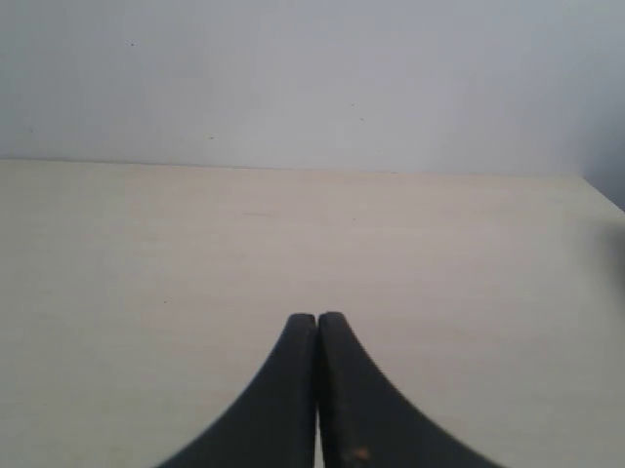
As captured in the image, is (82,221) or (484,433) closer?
(484,433)

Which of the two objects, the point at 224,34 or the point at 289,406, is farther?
the point at 224,34

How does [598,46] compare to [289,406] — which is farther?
[598,46]

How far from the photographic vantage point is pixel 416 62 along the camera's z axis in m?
0.628

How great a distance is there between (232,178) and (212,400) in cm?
38.0

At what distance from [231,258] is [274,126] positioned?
24.5 cm

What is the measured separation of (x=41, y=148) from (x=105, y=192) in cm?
15.6

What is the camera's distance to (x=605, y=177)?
71.7 centimetres

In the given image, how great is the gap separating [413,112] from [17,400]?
1.791 ft

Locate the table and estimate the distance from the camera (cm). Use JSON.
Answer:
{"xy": [147, 292], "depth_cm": 44.5}

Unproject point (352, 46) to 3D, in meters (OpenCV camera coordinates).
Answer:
(0.053, -0.217, 0.617)

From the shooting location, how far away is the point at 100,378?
1.168 feet

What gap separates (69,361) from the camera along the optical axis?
1.213 feet

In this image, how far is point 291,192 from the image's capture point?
25.39 inches

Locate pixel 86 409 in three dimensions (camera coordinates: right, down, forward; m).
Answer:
(-0.154, 0.133, 0.333)

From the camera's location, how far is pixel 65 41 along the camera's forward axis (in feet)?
2.019

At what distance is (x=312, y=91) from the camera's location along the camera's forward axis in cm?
64.7

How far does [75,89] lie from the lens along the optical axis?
2.123 ft
